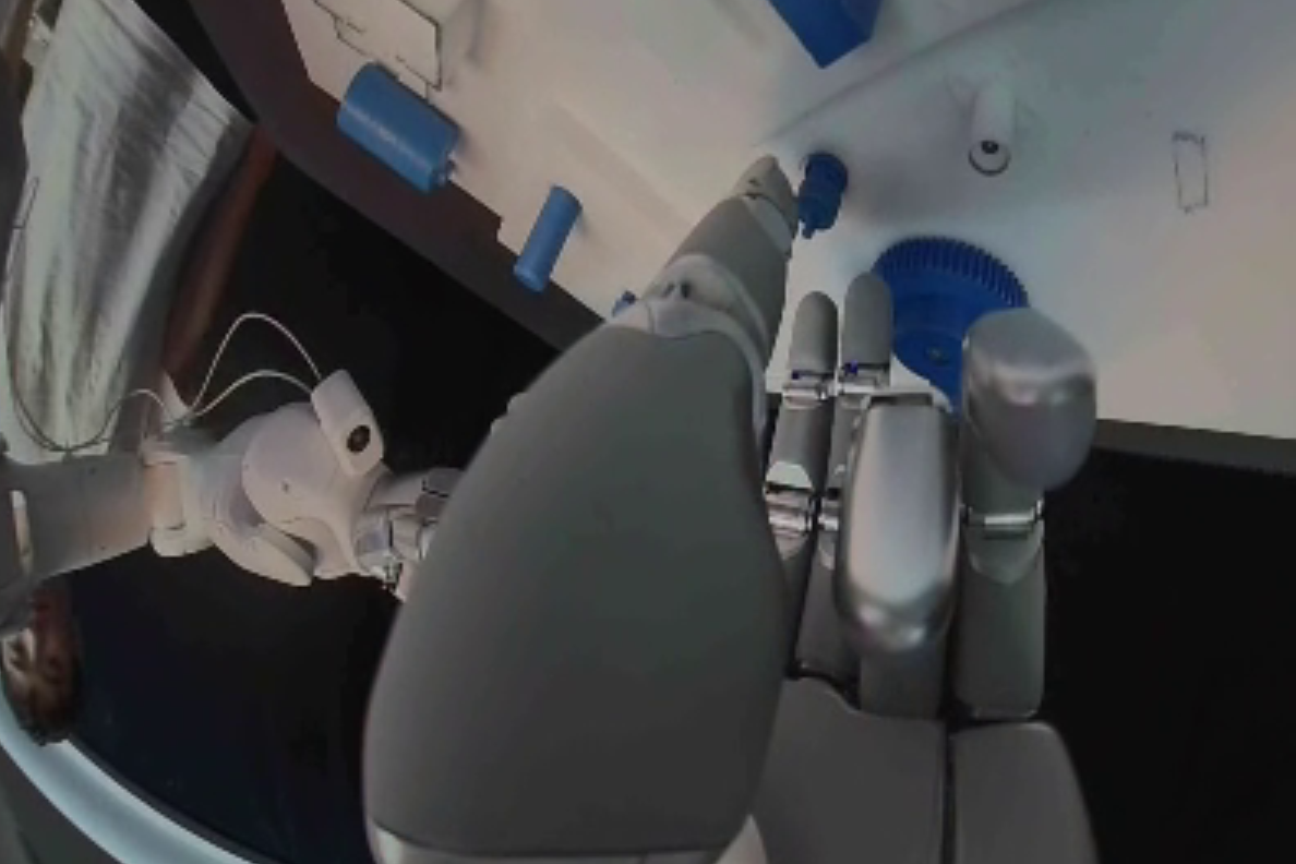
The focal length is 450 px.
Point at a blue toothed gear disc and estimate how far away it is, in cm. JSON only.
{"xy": [957, 306], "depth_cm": 13.0}
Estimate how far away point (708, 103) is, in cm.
11.4
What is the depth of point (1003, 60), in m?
0.072
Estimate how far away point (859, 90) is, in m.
0.098
